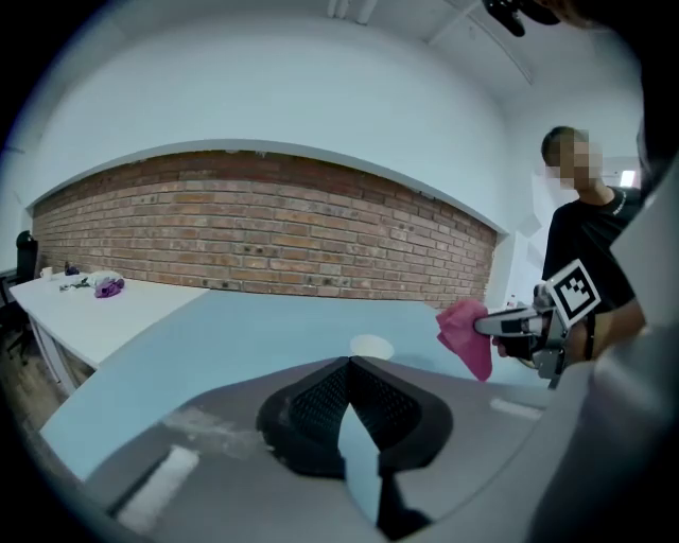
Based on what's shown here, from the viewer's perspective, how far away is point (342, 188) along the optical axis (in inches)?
27.62

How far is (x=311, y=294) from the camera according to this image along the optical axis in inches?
30.32

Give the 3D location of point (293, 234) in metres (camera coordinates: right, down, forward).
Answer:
(-0.219, -0.187, 0.698)

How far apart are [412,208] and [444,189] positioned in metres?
0.20

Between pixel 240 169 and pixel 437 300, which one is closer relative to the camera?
pixel 240 169

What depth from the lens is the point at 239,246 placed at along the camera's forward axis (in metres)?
0.65

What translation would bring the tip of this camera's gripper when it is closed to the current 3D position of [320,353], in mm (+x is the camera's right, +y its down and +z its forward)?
(-60, 143, 266)

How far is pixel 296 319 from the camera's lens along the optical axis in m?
0.53

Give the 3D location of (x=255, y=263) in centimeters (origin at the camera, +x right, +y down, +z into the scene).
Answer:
(-39.6, -5.7, 67.9)

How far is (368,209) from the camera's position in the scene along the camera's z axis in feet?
2.47

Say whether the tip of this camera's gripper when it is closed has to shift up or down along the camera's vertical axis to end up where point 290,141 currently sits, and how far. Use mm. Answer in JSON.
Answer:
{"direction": "up", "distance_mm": 573}

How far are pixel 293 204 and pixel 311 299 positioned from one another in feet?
1.47

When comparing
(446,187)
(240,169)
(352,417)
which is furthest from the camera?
(446,187)

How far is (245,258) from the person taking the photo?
0.66 meters

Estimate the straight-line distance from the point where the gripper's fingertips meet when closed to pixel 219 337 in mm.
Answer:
421

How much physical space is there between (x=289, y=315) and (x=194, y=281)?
540 mm

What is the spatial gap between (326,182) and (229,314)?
677 millimetres

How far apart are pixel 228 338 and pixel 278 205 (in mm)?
569

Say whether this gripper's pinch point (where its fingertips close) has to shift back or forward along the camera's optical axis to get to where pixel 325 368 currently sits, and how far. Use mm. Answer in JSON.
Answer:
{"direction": "back", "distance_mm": 21}

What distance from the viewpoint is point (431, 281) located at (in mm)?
927

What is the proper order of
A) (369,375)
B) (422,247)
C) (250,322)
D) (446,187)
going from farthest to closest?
1. (422,247)
2. (446,187)
3. (250,322)
4. (369,375)

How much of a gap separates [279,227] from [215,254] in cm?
32.6

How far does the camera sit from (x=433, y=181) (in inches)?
26.05

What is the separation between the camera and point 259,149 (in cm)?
52.3

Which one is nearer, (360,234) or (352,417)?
(352,417)

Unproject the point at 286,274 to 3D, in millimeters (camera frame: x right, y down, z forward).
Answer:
(-255, -8, 725)

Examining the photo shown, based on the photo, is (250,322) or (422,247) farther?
(422,247)
